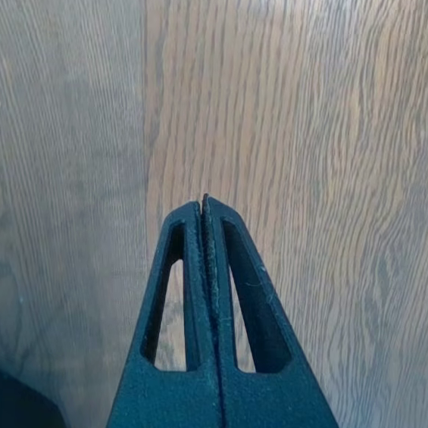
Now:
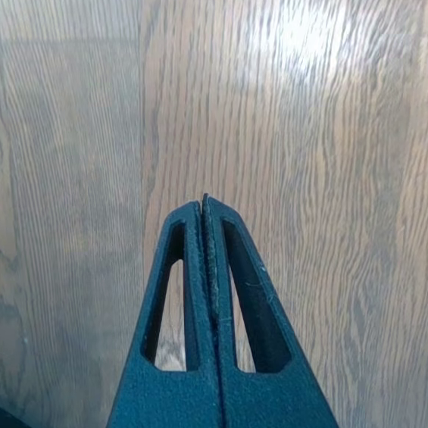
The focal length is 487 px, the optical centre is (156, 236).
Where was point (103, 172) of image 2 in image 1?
[99, 117]
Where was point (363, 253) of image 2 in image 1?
[396, 211]
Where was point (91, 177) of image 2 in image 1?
[85, 123]
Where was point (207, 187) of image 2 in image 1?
[219, 136]
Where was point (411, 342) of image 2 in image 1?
out of view
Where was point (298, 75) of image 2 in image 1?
out of view
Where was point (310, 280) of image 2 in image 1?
[332, 240]
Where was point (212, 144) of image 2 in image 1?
[227, 84]
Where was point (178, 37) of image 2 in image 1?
out of view
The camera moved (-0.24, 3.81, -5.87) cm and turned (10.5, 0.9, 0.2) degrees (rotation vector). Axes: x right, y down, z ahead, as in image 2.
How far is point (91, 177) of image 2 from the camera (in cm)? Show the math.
Same point in image 1: (85, 123)
Lens distortion: small
Corrected for the turn = (85, 123) rotated by (-10.5, -0.9, -0.2) degrees = (79, 214)
Parallax in y = 214 − 177 = 37 px
Pixels from centre = 214 − 236 = -22 px
Depth = (focal length × move down − pixels from centre × move ahead) ÷ parallax = (487 × 3.81 − (-22) × (-5.87)) ÷ 37 = (1855.47 − 129.14) ÷ 37 = 1726.33 ÷ 37 = 46.7 cm
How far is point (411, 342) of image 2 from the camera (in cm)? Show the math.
Same point in image 1: out of view, so can't triangulate
Depth by eye ≈ 51.9 cm
